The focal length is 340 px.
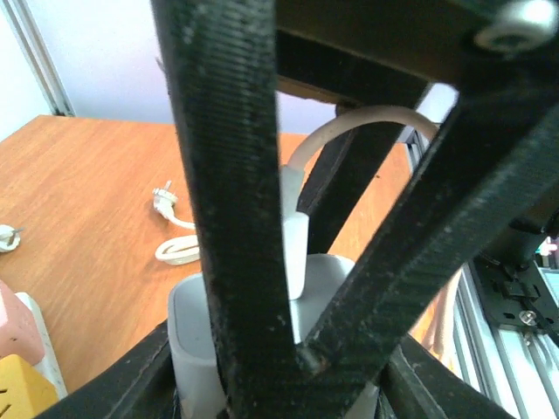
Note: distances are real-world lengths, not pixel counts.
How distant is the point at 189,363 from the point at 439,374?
0.05 metres

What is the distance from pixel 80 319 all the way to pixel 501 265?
0.45m

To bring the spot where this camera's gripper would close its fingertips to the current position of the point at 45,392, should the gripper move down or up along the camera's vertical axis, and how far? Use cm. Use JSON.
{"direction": "down", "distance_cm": 9.5}

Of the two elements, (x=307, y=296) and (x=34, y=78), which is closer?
(x=307, y=296)

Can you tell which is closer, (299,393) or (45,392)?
(299,393)

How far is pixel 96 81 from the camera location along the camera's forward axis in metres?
0.67

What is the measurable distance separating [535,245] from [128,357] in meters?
0.42

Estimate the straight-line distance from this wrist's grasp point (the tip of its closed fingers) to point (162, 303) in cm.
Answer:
29.7

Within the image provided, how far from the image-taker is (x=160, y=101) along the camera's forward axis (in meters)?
0.68

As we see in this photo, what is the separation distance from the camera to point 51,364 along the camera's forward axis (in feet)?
0.95

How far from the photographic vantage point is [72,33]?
61.2 cm

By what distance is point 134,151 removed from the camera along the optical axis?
57.1cm

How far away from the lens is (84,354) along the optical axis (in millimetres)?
318

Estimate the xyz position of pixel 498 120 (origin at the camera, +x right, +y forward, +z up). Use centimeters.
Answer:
(2.9, 4.4, 1.1)

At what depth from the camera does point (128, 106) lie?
2.282 feet

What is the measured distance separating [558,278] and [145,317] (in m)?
0.45

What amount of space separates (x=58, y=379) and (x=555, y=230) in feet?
1.53

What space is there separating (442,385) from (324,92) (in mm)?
66

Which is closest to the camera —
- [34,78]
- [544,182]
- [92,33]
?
[544,182]

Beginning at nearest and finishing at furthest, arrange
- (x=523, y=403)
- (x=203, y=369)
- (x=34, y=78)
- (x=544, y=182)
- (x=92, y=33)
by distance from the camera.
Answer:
(x=544, y=182) → (x=203, y=369) → (x=523, y=403) → (x=92, y=33) → (x=34, y=78)

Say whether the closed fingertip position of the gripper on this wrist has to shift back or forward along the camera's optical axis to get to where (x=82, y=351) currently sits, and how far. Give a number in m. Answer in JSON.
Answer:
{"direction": "forward", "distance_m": 0.225}

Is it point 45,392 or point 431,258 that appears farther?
point 45,392

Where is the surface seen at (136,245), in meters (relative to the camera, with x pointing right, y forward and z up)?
(-0.172, 0.417, -0.048)

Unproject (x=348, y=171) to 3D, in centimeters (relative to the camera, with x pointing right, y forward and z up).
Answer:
(1.8, 8.7, 0.9)

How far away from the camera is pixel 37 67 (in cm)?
64.8

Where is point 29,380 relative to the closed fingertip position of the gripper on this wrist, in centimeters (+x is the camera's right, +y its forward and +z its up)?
(-16.4, 12.8, -8.1)

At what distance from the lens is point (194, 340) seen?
2.72 inches
